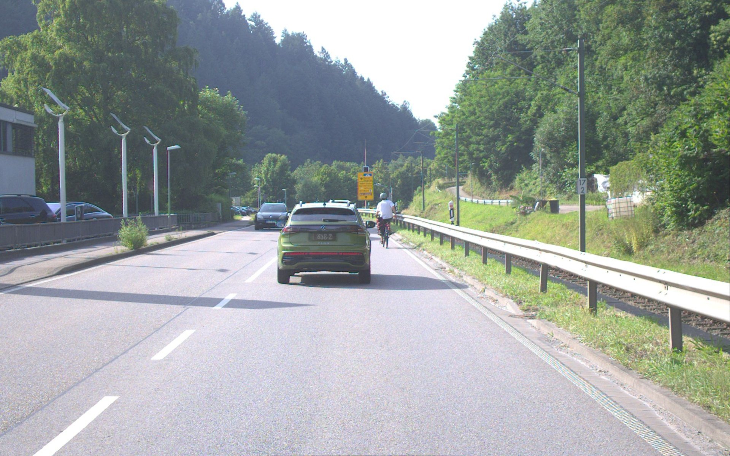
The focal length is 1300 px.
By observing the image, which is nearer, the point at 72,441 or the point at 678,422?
the point at 72,441

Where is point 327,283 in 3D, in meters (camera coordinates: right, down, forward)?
(-0.64, 1.09, 23.80)

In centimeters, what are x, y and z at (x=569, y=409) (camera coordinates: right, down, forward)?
(151, 136, 954)

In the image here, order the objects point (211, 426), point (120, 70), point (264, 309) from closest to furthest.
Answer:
point (211, 426)
point (264, 309)
point (120, 70)

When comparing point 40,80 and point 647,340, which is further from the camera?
point 40,80

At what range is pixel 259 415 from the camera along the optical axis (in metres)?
9.32

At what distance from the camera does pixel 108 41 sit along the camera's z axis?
252 feet

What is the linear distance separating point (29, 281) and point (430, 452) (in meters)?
16.6

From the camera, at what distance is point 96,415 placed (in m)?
9.24

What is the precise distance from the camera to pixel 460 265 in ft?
95.8

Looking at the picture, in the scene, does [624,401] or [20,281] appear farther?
[20,281]

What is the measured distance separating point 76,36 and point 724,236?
147 ft

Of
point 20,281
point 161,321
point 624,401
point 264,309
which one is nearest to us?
point 624,401

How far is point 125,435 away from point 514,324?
318 inches

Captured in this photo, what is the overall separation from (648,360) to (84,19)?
2612 inches

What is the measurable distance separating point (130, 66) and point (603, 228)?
97.4 feet

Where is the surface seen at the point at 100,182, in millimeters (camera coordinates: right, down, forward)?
(-15199, -2348, 75609)

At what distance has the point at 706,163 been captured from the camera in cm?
4445

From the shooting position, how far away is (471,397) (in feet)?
33.1

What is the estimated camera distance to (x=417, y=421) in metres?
8.88

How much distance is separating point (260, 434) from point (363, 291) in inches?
523

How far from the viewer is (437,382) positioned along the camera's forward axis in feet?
35.5

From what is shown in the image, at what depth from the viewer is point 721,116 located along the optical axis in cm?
4300
